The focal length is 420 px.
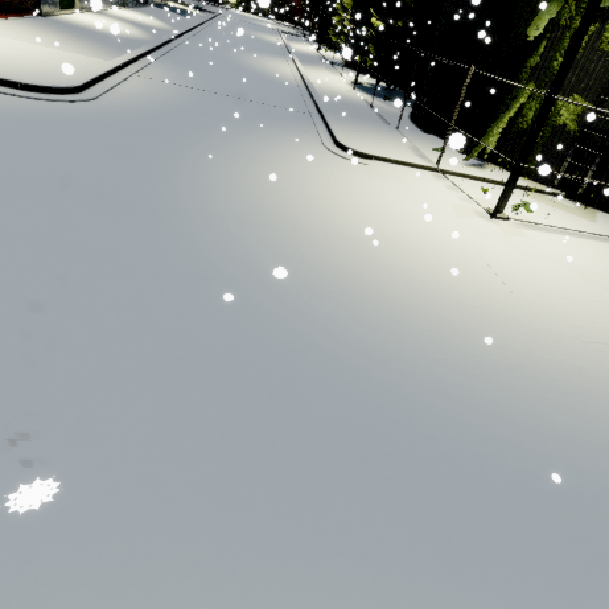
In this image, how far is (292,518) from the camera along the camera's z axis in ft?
11.7

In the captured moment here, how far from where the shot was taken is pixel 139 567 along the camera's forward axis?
314cm

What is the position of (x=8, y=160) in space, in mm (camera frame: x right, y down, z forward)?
(-5241, -2587, 8198)

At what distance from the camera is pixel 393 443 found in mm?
4360

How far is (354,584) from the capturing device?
3.22 meters

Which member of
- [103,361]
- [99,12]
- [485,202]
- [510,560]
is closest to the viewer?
[510,560]

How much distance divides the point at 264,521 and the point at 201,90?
16.7 meters

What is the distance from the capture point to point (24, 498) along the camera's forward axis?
1.41 metres

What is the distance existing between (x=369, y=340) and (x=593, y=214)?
12268 mm

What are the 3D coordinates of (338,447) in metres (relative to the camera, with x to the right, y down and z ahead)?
(0.36, 1.42, 4.22)

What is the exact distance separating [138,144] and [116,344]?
6967 millimetres

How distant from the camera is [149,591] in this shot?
3.03 metres

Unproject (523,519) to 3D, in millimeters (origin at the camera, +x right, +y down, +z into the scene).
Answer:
(2097, 2053, 3838)

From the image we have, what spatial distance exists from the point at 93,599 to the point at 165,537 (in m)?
0.53

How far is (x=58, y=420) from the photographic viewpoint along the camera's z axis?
400cm

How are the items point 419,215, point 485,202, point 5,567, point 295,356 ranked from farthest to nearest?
point 485,202 > point 419,215 > point 295,356 > point 5,567

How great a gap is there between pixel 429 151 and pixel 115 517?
1517cm

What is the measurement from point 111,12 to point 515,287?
3393 centimetres

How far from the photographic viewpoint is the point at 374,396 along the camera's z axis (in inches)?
191

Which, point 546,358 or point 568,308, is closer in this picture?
point 546,358

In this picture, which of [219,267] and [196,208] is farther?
[196,208]

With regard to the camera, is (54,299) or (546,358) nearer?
(54,299)

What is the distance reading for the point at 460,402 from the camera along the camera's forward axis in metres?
5.02
